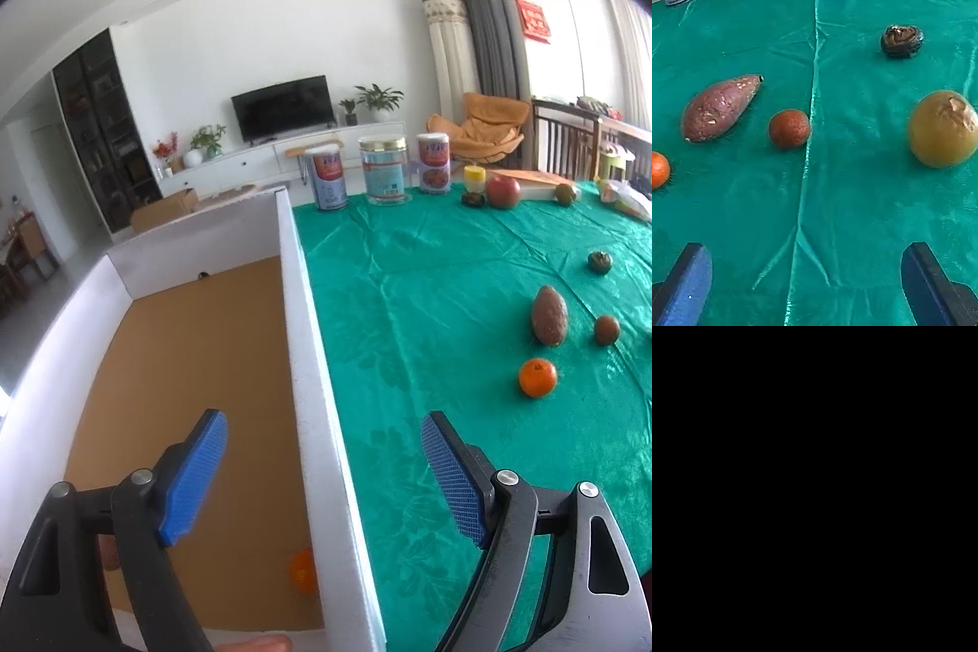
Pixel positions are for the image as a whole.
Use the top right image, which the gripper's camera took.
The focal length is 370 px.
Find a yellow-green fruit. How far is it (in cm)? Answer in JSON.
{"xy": [944, 128], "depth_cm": 21.9}
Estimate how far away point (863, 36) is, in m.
0.39
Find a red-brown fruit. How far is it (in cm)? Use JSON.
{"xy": [790, 128], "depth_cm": 27.1}
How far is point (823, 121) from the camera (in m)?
0.30
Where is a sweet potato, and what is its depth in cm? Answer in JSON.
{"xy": [721, 109], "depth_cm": 29.8}
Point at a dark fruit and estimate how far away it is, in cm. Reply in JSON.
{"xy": [902, 40], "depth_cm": 33.2}
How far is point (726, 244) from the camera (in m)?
0.24
